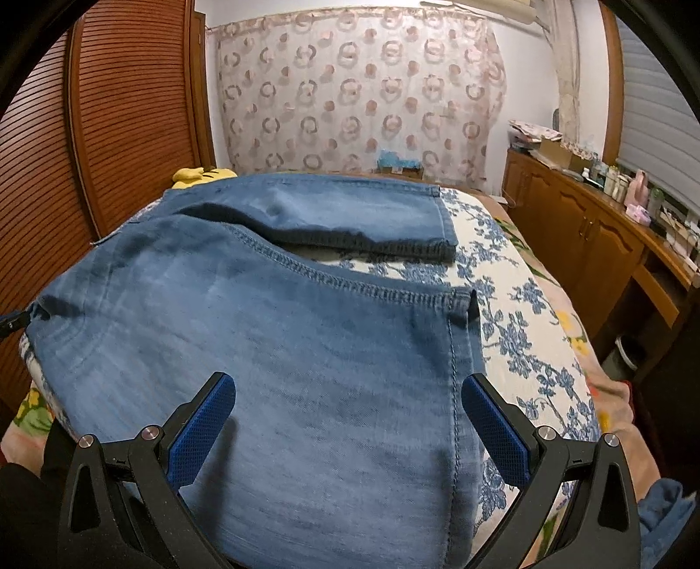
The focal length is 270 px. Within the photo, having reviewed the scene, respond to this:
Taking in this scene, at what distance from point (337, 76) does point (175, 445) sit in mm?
2197

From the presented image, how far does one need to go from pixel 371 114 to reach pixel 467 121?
706 millimetres

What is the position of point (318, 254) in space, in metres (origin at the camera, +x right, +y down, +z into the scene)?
(-0.028, -0.048, 0.278)

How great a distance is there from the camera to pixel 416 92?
151.2cm

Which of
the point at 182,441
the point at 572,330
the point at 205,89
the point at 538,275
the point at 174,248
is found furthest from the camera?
the point at 205,89

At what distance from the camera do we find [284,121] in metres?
1.759

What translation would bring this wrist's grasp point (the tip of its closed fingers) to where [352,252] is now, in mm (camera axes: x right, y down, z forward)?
(5, -86, 147)

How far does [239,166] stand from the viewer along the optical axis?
202.5 cm

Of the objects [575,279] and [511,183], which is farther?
[511,183]

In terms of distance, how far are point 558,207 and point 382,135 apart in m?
1.308

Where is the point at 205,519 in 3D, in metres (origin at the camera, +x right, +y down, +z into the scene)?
(-0.067, 0.104, 0.088)

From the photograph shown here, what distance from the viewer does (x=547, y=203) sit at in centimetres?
122.9

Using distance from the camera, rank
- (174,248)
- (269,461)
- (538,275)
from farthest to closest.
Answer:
1. (538,275)
2. (174,248)
3. (269,461)

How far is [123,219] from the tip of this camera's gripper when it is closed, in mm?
1109

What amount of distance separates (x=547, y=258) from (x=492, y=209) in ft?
1.706

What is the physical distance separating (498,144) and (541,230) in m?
0.819

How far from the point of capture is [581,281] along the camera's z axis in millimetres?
950

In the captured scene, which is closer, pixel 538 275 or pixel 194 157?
pixel 538 275

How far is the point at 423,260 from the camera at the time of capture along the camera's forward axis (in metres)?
0.263

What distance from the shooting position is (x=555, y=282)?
2.032 ft

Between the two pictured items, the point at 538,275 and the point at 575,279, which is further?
the point at 575,279

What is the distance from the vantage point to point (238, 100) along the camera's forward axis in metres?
1.648

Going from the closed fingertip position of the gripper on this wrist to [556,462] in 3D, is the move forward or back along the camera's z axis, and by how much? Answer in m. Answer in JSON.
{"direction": "back", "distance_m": 0.078}

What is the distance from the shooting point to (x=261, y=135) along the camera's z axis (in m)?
1.847

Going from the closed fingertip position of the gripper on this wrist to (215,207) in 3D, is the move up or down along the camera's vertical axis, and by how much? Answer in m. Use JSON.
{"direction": "up", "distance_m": 0.147}

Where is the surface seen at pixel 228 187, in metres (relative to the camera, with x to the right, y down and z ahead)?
(-0.212, -0.204, 0.438)

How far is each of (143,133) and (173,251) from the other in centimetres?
104.7
